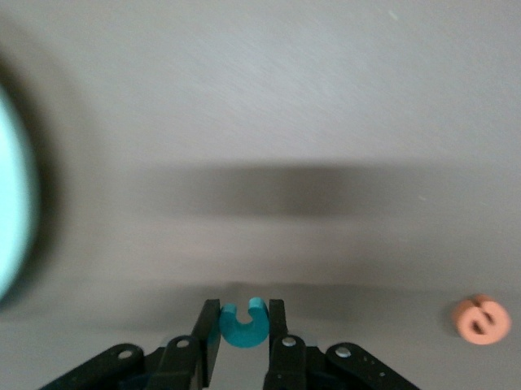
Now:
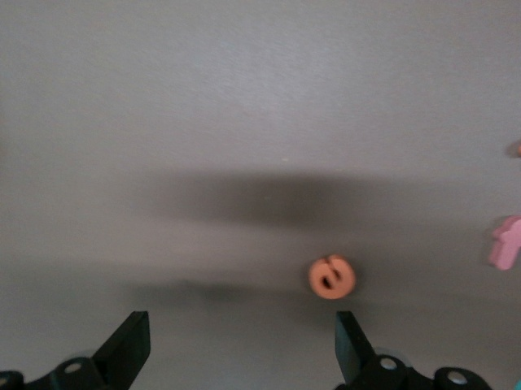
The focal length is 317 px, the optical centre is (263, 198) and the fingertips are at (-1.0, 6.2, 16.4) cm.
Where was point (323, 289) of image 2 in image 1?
[473, 334]
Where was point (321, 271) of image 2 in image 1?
[470, 315]
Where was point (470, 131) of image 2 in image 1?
out of view
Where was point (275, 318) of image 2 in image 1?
[415, 367]
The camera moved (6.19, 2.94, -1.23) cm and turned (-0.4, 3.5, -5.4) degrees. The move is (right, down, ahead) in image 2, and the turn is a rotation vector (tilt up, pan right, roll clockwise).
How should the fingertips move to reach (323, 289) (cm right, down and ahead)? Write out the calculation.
Same point in image 1: (473, 334)
Lens distortion: small
With the camera's turn undone = (473, 334) rotated by (0.4, -3.5, 5.4) degrees = (433, 344)
Disparity in x = 433 - 323 = 110 px
Pixels from centre = 433 - 263 = 170 px
Depth = (focal length · move right - pixels from centre · move ahead) / disparity = (317 · 6.19 - 170 · (-1.23)) / 110 = (1962.23 - (-209.1)) / 110 = 2171.33 / 110 = 19.7 cm
Right of the camera = (x - centre x) · depth / focal length = (323 - 263) · 19.7 / 317 = 3.7 cm
Down from the camera = (y - centre y) · depth / focal length = (289 - 198) · 19.7 / 317 = 5.7 cm
Offset = (right, down, depth) - fingertips = (3.7, 5.7, 19.7) - (-1.0, 6.2, 16.4) = (4.7, -0.5, 3.3) cm
Between the fingers? no
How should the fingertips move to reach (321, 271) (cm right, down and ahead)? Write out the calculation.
Same point in image 1: (470, 315)
Lens distortion: small
With the camera's turn undone = (470, 315) rotated by (0.4, -3.5, 5.4) degrees = (432, 326)
Disparity in x = 432 - 321 = 111 px
Pixels from centre = 432 - 263 = 169 px
Depth = (focal length · move right - pixels from centre · move ahead) / disparity = (317 · 6.19 - 169 · (-1.23)) / 111 = (1962.23 - (-207.87)) / 111 = 2170.1 / 111 = 19.6 cm
Right of the camera = (x - centre x) · depth / focal length = (321 - 263) · 19.6 / 317 = 3.6 cm
Down from the camera = (y - centre y) · depth / focal length = (271 - 198) · 19.6 / 317 = 4.5 cm
Offset = (right, down, depth) - fingertips = (3.6, 4.5, 19.6) - (-1.0, 6.2, 16.4) = (4.6, -1.7, 3.2) cm
Between the fingers? no
